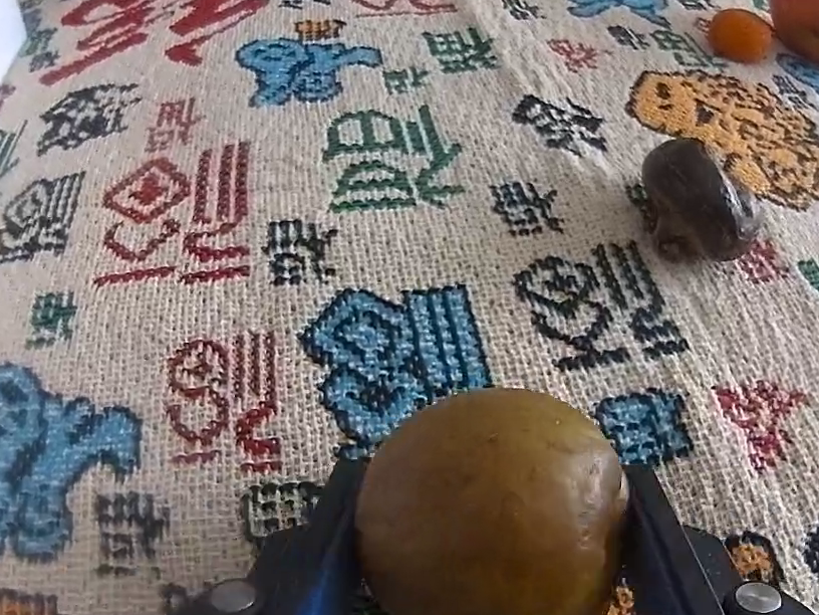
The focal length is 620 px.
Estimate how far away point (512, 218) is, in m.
0.183
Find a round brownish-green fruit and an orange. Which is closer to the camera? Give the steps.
Round brownish-green fruit: at (495, 498), depth: about 8.9 cm
Orange: at (740, 36), depth: about 25.9 cm
Compare the depths: 8.9 < 25.9
Closer: round brownish-green fruit
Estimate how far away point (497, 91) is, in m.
0.223
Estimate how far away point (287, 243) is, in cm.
16.7
